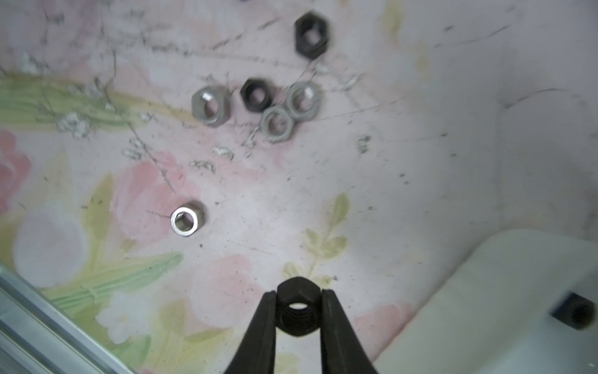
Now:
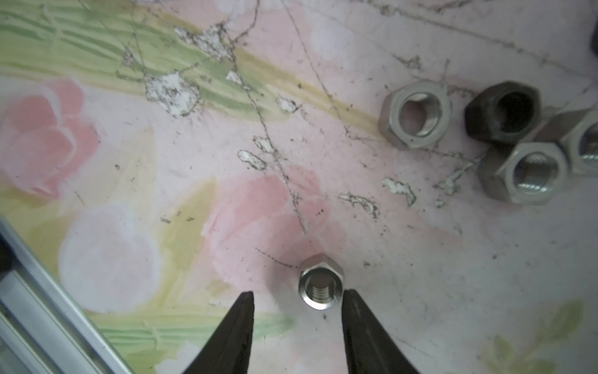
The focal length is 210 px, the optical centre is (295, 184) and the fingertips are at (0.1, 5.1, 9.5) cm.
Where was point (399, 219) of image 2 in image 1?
[228, 170]
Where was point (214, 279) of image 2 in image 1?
[124, 239]
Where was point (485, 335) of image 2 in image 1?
[300, 230]
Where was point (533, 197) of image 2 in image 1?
[282, 138]
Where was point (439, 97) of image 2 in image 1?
[216, 94]
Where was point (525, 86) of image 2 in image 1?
[256, 79]
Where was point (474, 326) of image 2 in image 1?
[292, 226]
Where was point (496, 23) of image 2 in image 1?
[246, 49]
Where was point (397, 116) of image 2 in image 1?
[198, 110]
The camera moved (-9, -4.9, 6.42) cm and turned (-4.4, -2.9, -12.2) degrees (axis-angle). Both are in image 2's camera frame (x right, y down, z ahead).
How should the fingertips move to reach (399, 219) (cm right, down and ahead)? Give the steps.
Match in image 1: (228, 170)
Lens distortion: small
With the camera's turn undone = (228, 170) rotated by (4.4, 2.9, 12.2) degrees = (245, 141)
Parallax in x = 245 - 399 = -154 px
Pixels from centre = 245 - 295 = -50 px
Depth = (focal length * move right - pixels from centre * move ahead) / parallax = (210 * (-9) - (-50) * 6.42) / (-154) = (-1890 - (-321)) / (-154) = -1569 / (-154) = 10.2 cm
Right of the camera = (x - centre x) * depth / focal length = (399 - 295) * 10.2 / 210 = 5.1 cm
Down from the camera = (y - centre y) * depth / focal length = (219 - 184) * 10.2 / 210 = 1.7 cm
From the fingertips = (right, down, depth) - fingertips = (5.1, 1.7, 10.2) - (0.1, 5.1, 9.5) = (5.0, -3.4, 0.7) cm
Between the fingers? no
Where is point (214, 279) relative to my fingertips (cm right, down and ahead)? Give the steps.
Match in image 1: (124, 239)
Lens distortion: small
With the camera's turn undone = (124, 239) rotated by (4.4, 2.9, 12.2) degrees = (137, 186)
Parallax in y = 186 - 279 = -93 px
Pixels from centre = 186 - 184 = 2 px
Depth = (focal length * move down - pixels from centre * move ahead) / parallax = (210 * (-4.9) - 2 * 6.42) / (-93) = (-1029 - 12.84) / (-93) = -1041.84 / (-93) = 11.2 cm
Right of the camera ~ -4.4 cm
Down from the camera ~ 4.7 cm
From the fingertips = (right, down, depth) - fingertips = (-4.4, 4.7, 11.2) - (0.1, 5.1, 9.5) = (-4.5, -0.4, 1.7) cm
Between the fingers? no
